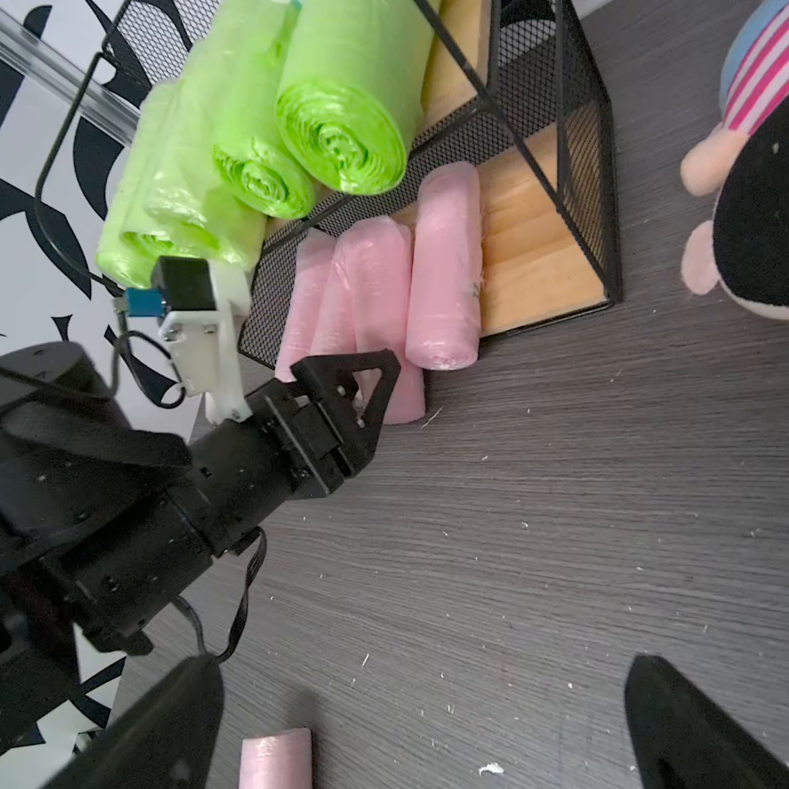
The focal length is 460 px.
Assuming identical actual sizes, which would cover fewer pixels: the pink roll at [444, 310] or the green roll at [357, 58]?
the pink roll
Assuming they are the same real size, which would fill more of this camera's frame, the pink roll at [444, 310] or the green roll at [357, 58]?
the green roll
